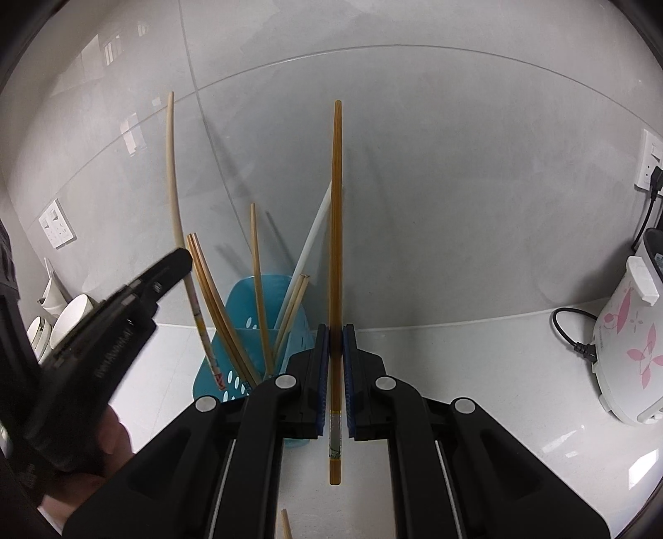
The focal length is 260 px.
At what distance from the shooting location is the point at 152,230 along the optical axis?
248 millimetres

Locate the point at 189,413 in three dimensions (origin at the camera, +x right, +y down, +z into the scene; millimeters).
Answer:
(-45, 43, 58)

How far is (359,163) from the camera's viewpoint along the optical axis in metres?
0.19

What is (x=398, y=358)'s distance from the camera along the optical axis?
0.30m

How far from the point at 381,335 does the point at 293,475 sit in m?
0.21

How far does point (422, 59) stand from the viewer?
127 mm

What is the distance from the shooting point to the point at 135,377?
310 millimetres

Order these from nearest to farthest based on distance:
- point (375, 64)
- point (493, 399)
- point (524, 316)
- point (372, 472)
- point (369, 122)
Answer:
1. point (375, 64)
2. point (369, 122)
3. point (372, 472)
4. point (493, 399)
5. point (524, 316)

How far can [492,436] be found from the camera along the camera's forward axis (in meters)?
0.05

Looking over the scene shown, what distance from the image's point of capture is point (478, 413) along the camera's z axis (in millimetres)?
60

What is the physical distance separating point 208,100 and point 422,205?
0.673 feet

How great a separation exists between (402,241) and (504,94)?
0.547ft

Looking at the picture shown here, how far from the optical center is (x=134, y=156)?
18.4 cm

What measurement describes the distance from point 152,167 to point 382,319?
0.32 metres

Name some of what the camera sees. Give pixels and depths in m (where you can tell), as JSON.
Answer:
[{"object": "white rice cooker", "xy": [626, 348]}, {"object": "holder", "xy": [246, 341], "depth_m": 0.220}, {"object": "darker amber chopstick", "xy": [337, 216], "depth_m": 0.124}]

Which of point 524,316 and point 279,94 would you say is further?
point 524,316

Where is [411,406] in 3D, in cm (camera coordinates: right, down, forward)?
(2.2, 4.1, 6.6)

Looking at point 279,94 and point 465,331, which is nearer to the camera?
point 279,94
